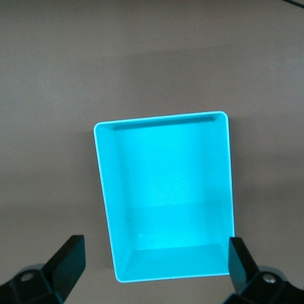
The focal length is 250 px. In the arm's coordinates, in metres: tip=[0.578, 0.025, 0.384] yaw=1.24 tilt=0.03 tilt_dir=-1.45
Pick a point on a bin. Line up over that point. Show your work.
Bin: at (167, 197)
Spot straight below the gripper: (173, 158)
Offset right in the picture ≈ -0.016 m
Offset up in the picture ≈ -0.087 m
Picture right, in the arm's axes = (cos(yaw), sin(yaw)) = (cos(1.24), sin(1.24)) = (0.325, 0.946)
Picture up, in the arm's axes = (-sin(yaw), cos(yaw)) = (-0.946, 0.325)
Move = offset right * picture right + offset up * picture up = -0.016 * (0.325, 0.946) + (-0.087) * (-0.946, 0.325) = (0.077, -0.043) m
Target = tip + move = (0.578, 0.025) + (0.077, -0.043) = (0.655, -0.018) m
Distance to move = sqrt(0.077^2 + (-0.043)^2) = 0.088 m
Lined up to begin with (within 0.02 m)? 0.088 >= 0.02, so no
